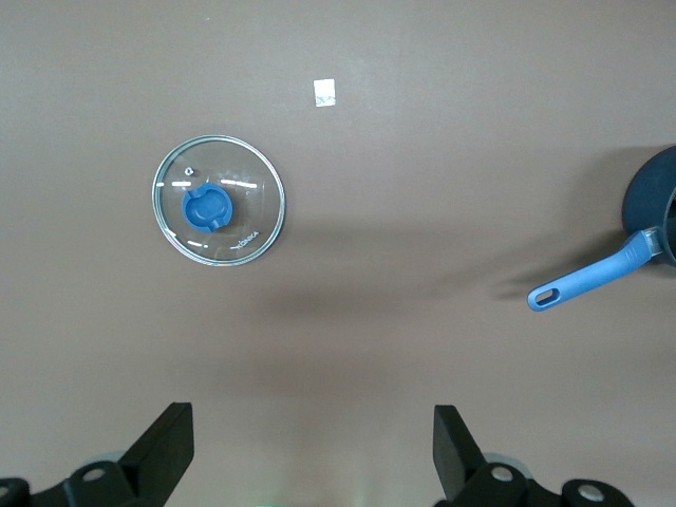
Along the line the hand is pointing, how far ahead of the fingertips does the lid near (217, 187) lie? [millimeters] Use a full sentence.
The forward distance from the fingertips along the tool axis to the lid near (217, 187) is 333 millimeters.
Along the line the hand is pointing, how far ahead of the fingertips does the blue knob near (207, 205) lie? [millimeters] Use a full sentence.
The forward distance from the fingertips along the tool axis to the blue knob near (207, 205) is 337 millimeters.
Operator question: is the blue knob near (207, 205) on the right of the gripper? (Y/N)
N.
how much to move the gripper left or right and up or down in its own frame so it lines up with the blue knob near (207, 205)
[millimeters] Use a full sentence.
The gripper should go 151 millimeters to the left and 96 millimeters up.
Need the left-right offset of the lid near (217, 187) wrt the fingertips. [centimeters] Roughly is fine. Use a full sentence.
To be in line with the lid near (217, 187), the fingertips should slide 14 centimeters to the left.
